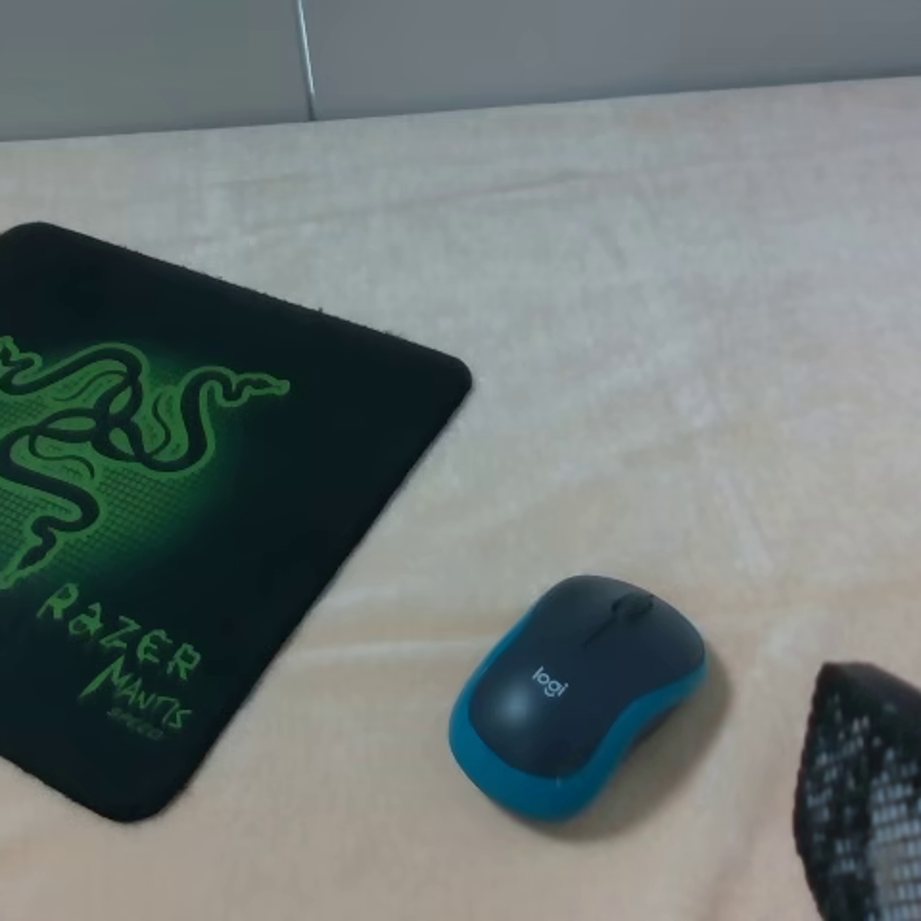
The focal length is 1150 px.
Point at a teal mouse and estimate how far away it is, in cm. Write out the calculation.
Position in the image: (584, 697)
Opposite edges: (482, 789), (658, 599)
Size in pixels = sqrt((658 - 482)**2 + (789 - 599)**2) = 259 px
Real size ~ 8.9 cm
Distance from the camera = focal length * real size / size in pixels = 1150 * 8.9 / 259 = 39.5 cm
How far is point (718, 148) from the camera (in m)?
0.62
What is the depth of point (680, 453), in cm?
47.6
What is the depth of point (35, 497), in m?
0.50
